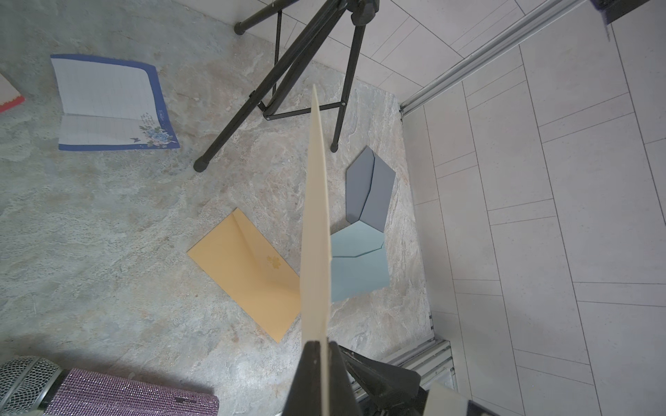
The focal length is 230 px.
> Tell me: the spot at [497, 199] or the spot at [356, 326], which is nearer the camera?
the spot at [356, 326]
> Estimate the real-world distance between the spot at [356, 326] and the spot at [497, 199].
around 47.8 centimeters
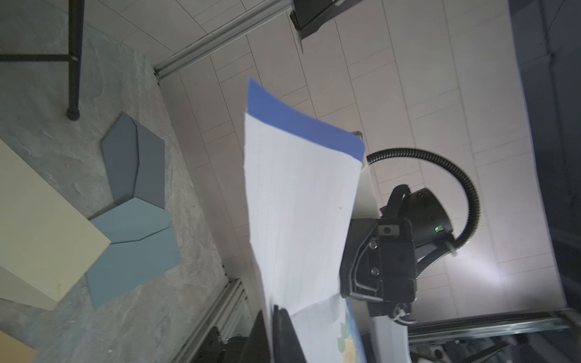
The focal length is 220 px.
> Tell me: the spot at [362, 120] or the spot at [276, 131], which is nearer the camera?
the spot at [276, 131]
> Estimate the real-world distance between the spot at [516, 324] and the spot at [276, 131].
around 97.0 centimeters
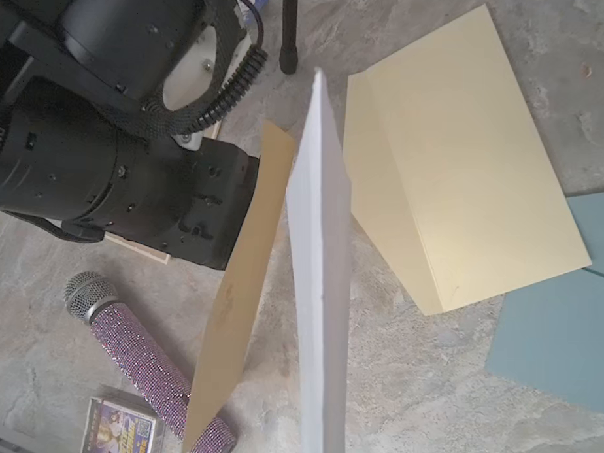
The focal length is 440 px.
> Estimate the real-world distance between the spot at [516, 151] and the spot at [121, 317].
around 39.4 centimeters
